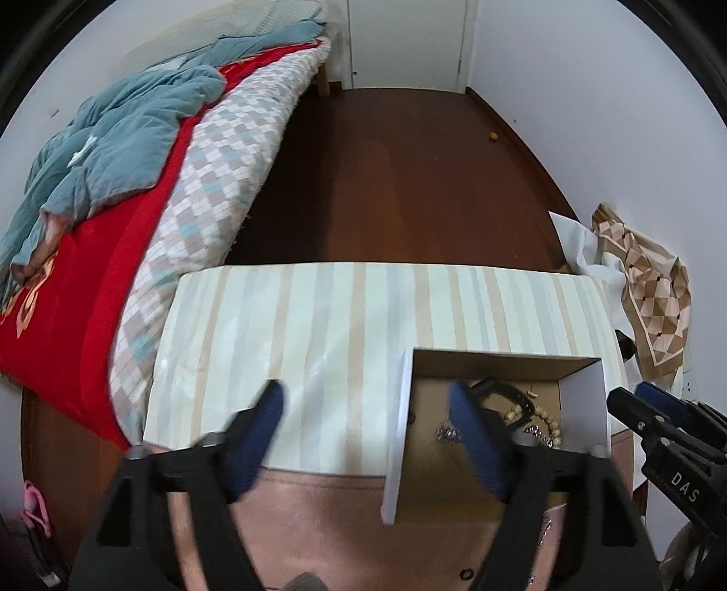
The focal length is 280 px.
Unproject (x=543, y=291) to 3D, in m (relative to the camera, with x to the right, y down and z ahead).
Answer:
(0.212, -0.021, 0.284)

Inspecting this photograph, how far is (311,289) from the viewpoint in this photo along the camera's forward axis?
11.37 inches

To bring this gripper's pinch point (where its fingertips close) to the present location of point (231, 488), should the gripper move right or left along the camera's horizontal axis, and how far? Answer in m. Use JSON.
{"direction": "left", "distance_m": 0.037}

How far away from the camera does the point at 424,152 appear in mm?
1147

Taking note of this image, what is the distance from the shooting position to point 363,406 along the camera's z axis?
23.3cm

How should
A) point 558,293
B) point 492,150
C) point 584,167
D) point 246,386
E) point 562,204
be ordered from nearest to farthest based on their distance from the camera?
point 246,386 → point 558,293 → point 584,167 → point 562,204 → point 492,150

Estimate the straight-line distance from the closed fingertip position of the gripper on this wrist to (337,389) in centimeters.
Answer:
11.7

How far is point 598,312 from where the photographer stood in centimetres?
27.0

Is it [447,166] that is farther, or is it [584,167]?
[447,166]

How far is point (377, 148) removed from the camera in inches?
45.68

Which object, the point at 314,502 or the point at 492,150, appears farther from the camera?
the point at 492,150

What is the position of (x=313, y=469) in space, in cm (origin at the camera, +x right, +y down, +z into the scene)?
(-4.4, 13.8, 20.8)

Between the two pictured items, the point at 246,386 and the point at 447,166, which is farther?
the point at 447,166

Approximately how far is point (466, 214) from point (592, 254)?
491 mm

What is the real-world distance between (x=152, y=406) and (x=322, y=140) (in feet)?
4.48

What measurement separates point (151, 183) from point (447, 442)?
1.767 feet

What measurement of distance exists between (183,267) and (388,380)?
11.37 inches

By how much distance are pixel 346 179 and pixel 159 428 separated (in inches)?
42.05

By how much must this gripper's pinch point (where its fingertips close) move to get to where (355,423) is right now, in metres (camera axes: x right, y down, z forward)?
(-0.009, 0.064, 0.096)

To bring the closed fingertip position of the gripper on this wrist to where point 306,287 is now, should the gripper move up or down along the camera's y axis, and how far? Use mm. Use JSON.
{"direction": "up", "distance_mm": 57}

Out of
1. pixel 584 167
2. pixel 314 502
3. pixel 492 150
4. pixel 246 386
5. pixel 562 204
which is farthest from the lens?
pixel 492 150

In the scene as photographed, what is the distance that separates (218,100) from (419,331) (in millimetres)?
769

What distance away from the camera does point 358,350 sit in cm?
25.5

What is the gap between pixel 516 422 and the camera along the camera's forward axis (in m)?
0.20

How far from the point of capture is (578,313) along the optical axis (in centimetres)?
27.0

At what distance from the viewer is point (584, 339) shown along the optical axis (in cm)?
25.4

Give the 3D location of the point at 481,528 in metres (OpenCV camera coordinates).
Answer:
(0.104, 0.197, 0.176)
